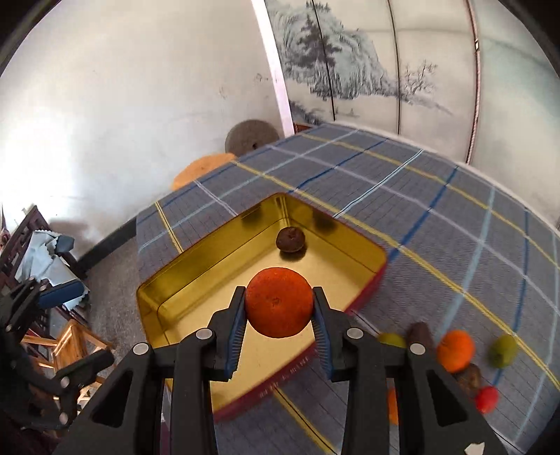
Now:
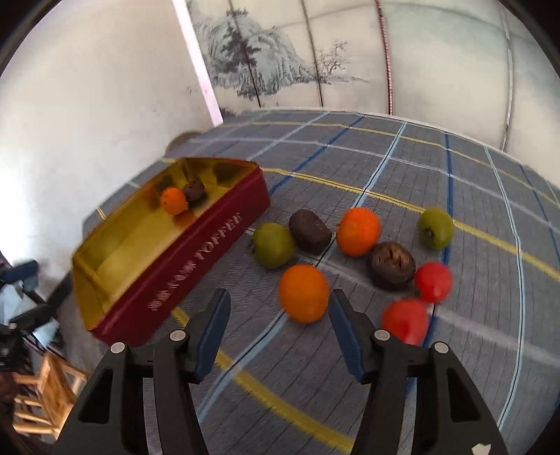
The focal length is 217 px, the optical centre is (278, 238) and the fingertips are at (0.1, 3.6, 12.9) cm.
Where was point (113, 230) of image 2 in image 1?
[187, 265]
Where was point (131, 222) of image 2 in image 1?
[209, 258]
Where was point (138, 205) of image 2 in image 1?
[219, 239]
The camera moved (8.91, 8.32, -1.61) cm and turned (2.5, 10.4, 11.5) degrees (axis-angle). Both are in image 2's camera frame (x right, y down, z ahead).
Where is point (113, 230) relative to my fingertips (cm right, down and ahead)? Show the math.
Same point in image 1: (187, 265)
Lens distortion: too large to triangulate
Estimated depth ≈ 24.4 cm
Right of the camera ≈ -23.6 cm
Down from the camera ≈ -1.2 cm
Offset = (right, down, depth) - fingertips = (-23.6, -1.2, 24.4) - (0.1, 3.6, 12.9) = (-23.7, -4.8, 11.5) cm
Would the fingertips close on that exact spot? no
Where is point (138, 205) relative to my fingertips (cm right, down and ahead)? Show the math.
Same point in image 1: (219, 239)
Lens distortion: too large to triangulate
Estimated depth ≈ 26.8 cm
Right of the camera ≈ -20.7 cm
Down from the camera ≈ -4.8 cm
Offset = (right, down, depth) - fingertips = (-20.7, -4.8, 26.8) - (0.1, 3.6, 12.9) = (-20.8, -8.4, 13.9) cm
Would the fingertips close on that exact spot? no
